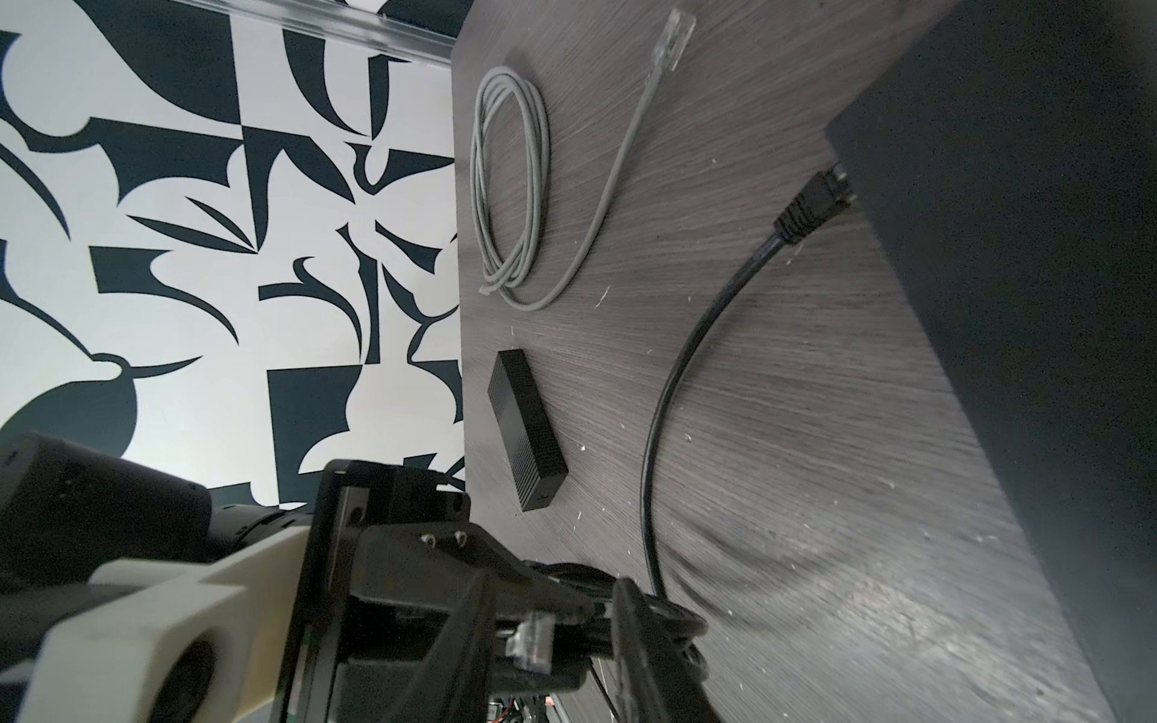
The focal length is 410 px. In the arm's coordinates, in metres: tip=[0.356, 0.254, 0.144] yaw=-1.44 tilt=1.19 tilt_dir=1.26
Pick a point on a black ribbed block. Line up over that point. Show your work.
Black ribbed block: at (520, 413)
Where the gripper would land: (866, 504)
Error right in the image: about -0.274 m
Error up in the image: about -0.008 m (measured parallel to the ground, though from here the point appears above the landing spot)
Image right, in the arm's axes = (cos(yaw), sin(yaw)) = (cos(-1.44), sin(-1.44)) = (0.130, -0.991)
Image up, in the arm's axes = (-sin(yaw), cos(yaw)) = (0.991, 0.130)
Move = error right * image right + error up * image up = -0.274 * (0.130, -0.991) + (-0.008) * (0.991, 0.130) = (-0.044, 0.270) m
New position = tip + move = (0.356, 0.254) + (-0.044, 0.270) = (0.312, 0.524) m
Length of the move = sqrt((-0.044)^2 + 0.270^2) = 0.274 m
Lined up before the move (within 0.02 m)? 0.274 >= 0.02, so no
